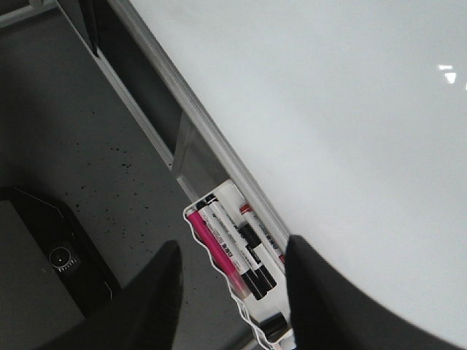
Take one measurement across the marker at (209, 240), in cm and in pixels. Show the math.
Real size ≈ 13.1 cm
Edge pixels: (189, 209), (245, 296)
Size in the image = √((245 - 189)² + (296 - 209)²) = 103 px
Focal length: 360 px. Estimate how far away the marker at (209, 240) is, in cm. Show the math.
Depth = focal length · real size / size in the image = 360 · 13.1 / 103 = 45.8 cm
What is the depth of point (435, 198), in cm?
24.8
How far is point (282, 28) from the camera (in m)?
0.276
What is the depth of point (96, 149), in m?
1.135
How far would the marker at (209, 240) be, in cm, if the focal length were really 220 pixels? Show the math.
Depth = focal length · real size / size in the image = 220 · 13.1 / 103 = 28.0 cm
